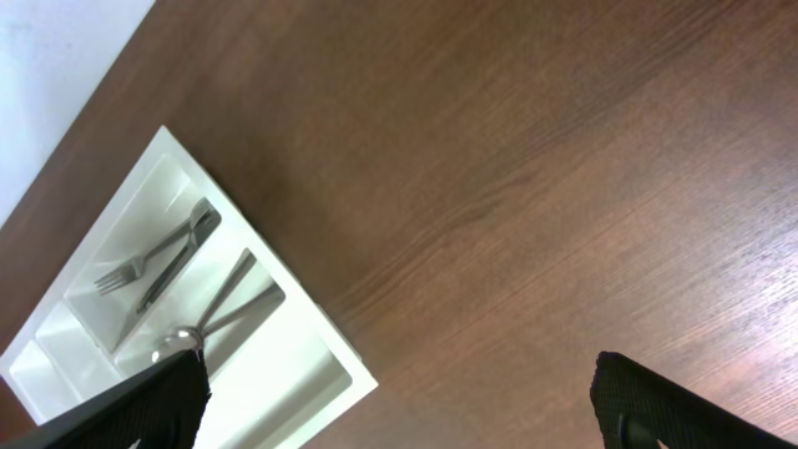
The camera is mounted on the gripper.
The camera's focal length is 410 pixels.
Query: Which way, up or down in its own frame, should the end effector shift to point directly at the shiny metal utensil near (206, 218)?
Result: down
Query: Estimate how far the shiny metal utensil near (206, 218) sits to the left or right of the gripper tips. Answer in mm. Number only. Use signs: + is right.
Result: -212
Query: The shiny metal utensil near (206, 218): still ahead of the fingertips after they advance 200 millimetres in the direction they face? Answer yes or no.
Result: Yes.
